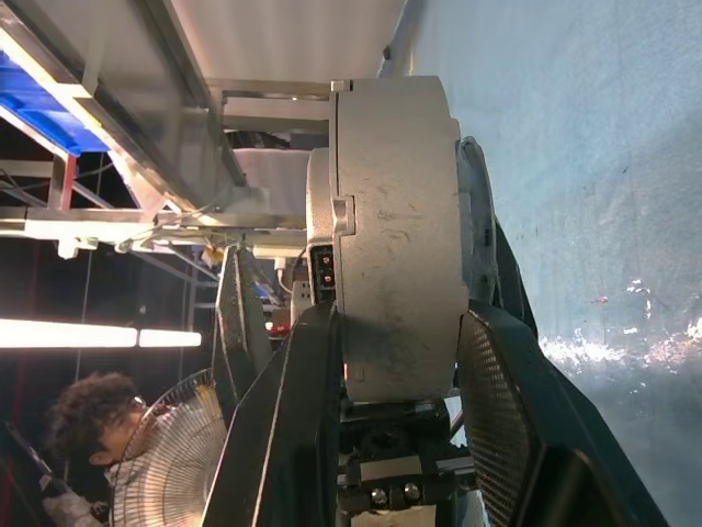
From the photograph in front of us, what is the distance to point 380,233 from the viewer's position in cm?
8.9

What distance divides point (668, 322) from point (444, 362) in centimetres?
12.9

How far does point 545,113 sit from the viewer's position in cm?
27.6

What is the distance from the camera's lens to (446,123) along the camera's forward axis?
9.6 centimetres

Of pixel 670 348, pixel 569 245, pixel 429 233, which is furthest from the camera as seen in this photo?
pixel 569 245

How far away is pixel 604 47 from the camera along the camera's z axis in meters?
0.219

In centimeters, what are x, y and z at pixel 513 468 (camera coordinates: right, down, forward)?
(2.5, 3.1, 6.4)

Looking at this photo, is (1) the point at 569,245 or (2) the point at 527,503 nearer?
(2) the point at 527,503

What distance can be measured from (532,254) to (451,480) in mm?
204

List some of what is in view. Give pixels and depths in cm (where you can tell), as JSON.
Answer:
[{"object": "fan", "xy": [176, 462]}, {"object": "motor housing", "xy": [396, 231], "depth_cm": 8.8}, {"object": "person", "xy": [93, 423]}]

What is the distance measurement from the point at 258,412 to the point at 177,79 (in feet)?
3.119

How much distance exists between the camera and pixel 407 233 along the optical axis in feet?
0.290

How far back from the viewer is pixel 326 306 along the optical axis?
91 mm

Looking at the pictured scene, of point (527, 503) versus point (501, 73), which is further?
point (501, 73)

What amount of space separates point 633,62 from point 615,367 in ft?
0.459

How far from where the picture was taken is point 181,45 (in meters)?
0.827

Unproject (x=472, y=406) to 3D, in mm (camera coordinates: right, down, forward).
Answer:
(24, 28, 83)

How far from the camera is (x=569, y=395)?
6.5 centimetres
